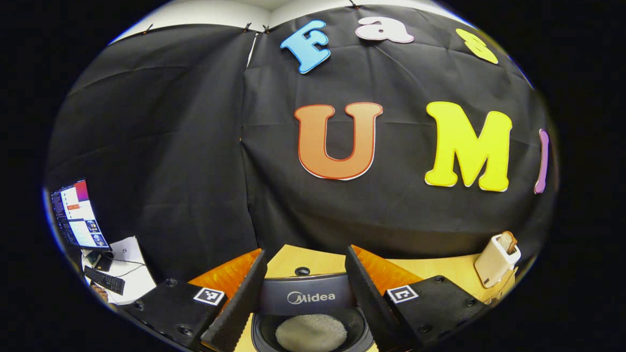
What's nearer the camera in this picture, the spot at (225, 282) or the spot at (342, 107)? Answer in JSON.
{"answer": "spot at (225, 282)"}
What's nearer the camera in this picture, the spot at (228, 191) or the spot at (413, 166)? Answer in JSON.
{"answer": "spot at (413, 166)"}
What's nearer the camera in this picture, the spot at (234, 231) or the spot at (197, 100)? Answer in JSON.
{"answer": "spot at (197, 100)"}
The spot at (379, 220) is less than 760 millimetres from camera, true? Answer in JSON.
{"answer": true}
how far between the spot at (225, 282) and the spot at (342, 107)
Give it in mm. No need to be exact. Answer in JSON.
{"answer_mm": 589}
Report the point-to-point distance between the spot at (413, 166) and the spot at (228, 191). Give it in mm. No need to be exact. Answer in JSON.
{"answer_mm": 715}
What is the direct line distance between the spot at (234, 231) and the spot at (379, 220) in mm? No need to be exact. Answer in JSON.
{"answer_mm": 639}
